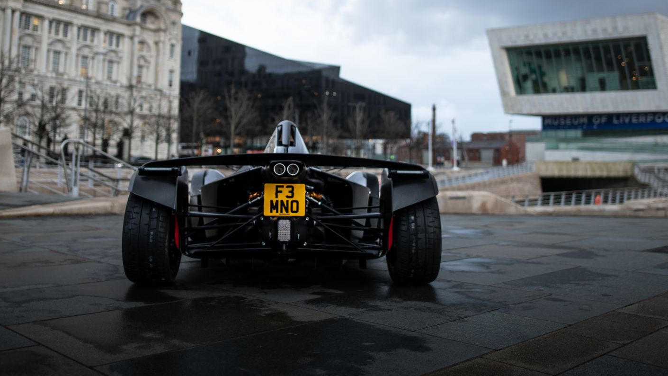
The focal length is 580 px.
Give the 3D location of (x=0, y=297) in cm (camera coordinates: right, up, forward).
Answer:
(-241, -79, 418)

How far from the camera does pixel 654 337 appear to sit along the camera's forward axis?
3.59 meters

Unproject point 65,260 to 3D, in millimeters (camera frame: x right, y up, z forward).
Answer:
(-2812, -755, 6070)

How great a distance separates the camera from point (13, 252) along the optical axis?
642 cm

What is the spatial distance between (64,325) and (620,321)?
3.57m

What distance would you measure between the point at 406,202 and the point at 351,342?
1685mm

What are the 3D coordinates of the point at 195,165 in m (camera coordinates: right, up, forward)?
(-1.09, 0.18, 4.56)

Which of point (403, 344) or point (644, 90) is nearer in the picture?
point (403, 344)

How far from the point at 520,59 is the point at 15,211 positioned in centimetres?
6583

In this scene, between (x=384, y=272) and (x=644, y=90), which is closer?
(x=384, y=272)

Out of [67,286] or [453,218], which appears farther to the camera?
[453,218]

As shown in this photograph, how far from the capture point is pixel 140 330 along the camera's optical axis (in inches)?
138

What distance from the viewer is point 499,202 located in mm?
19338

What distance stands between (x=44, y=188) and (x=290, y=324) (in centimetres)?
1546

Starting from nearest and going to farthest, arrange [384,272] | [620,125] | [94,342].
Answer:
[94,342] → [384,272] → [620,125]

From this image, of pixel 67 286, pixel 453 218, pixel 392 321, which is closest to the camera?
pixel 392 321

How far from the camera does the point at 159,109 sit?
75599mm

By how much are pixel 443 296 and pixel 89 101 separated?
78.7 meters

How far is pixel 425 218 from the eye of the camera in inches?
195

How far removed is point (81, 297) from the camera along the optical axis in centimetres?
435

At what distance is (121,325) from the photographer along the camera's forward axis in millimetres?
3623

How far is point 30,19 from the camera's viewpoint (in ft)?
249

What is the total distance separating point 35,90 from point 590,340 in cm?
8448
